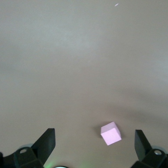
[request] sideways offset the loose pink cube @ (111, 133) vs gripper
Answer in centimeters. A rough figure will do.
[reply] right: 4 cm
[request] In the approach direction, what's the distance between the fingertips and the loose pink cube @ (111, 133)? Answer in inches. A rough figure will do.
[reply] roughly 15 in
